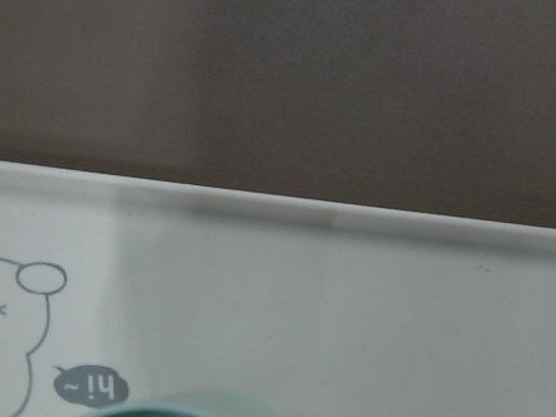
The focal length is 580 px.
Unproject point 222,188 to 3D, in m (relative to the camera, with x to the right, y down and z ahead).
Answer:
(-0.021, -0.008, 0.221)

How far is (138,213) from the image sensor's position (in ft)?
0.71

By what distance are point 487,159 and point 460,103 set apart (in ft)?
0.07

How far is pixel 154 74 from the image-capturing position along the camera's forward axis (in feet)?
0.72

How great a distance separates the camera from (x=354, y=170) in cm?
22.0

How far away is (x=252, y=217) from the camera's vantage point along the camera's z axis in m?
0.22

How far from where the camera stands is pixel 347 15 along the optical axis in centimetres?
21.9

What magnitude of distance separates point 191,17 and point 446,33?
9.6 centimetres

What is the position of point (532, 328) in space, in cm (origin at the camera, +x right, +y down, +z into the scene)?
(9.4, 4.4, 21.7)

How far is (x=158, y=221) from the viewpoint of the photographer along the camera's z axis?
0.715 feet

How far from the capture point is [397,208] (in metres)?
0.22

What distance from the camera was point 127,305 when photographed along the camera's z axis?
0.719ft

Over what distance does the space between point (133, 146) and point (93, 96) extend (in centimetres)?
2.4

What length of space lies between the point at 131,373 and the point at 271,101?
0.12 m

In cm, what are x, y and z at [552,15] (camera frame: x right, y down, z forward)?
(10.2, -7.2, 21.8)

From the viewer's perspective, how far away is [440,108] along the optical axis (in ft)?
0.72

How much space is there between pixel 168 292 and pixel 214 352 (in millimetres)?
28

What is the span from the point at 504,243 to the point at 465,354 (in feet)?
0.14
